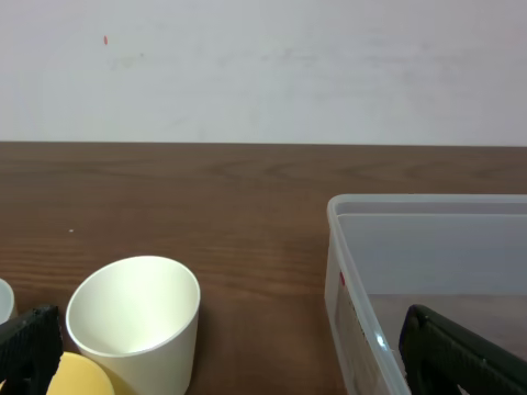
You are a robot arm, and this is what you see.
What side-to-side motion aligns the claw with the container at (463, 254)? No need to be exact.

right: 199 millimetres

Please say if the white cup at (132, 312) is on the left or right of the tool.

left

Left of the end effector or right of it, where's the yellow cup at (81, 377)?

left

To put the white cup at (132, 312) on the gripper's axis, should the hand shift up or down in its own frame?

down

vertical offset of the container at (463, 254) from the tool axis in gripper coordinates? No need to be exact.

down: 100 millimetres

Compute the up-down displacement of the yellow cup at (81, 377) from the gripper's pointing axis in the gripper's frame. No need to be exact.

down: 82 millimetres

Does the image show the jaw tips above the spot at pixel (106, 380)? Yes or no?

yes

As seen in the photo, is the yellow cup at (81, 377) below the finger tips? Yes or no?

yes

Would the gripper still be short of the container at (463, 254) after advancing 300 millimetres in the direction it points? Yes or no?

no

